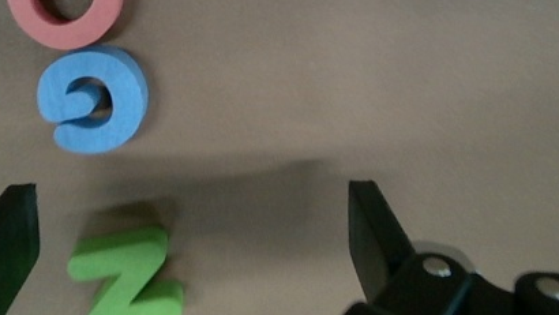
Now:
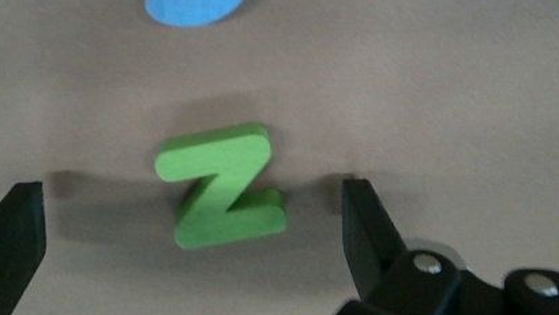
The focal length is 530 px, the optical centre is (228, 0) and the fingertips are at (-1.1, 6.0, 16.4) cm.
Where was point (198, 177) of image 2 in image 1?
[104, 277]
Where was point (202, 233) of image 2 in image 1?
out of view
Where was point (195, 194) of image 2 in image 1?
[103, 290]
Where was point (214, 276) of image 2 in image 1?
out of view
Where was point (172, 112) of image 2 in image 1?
[83, 218]
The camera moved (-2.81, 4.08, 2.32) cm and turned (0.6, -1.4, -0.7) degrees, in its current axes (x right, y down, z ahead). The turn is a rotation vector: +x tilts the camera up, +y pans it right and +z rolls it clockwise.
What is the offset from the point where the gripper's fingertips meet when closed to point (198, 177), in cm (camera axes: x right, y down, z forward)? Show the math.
In image 1: (104, 277)
Lens distortion: small
Corrected for the turn = (104, 277) rotated by (-0.6, 1.4, 0.7) degrees = (114, 281)
Parallax in y = 281 - 177 = 104 px
Pixels from centre = 281 - 0 = 281 px
Depth = (focal length · move down - pixels from centre · move ahead) / parallax = (530 · 4.08 - 281 · 2.32) / 104 = (2162.4 - 651.92) / 104 = 1510.48 / 104 = 14.5 cm
Right of the camera = (x - centre x) · depth / focal length = (198 - 228) · 14.5 / 530 = -0.8 cm
Down from the camera = (y - centre y) · depth / focal length = (177 - 0) · 14.5 / 530 = 4.8 cm
From the fingertips = (right, down, depth) - fingertips = (-0.8, 4.8, 14.5) - (-1.1, 6.0, 16.4) = (0.3, -1.2, -1.9) cm
Would closing now pinch that exact spot? maybe
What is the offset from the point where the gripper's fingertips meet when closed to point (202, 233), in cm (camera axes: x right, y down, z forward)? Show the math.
In image 1: out of view, so can't triangulate
Depth by eye ≈ 14.4 cm
Right of the camera = (x - centre x) · depth / focal length = (202 - 228) · 14.4 / 530 = -0.7 cm
Down from the camera = (y - centre y) · depth / focal length = (233 - 0) · 14.4 / 530 = 6.3 cm
From the fingertips = (right, down, depth) - fingertips = (-0.7, 6.3, 14.4) - (-1.1, 6.0, 16.4) = (0.4, 0.3, -2.0) cm
Would closing now pinch that exact spot? yes
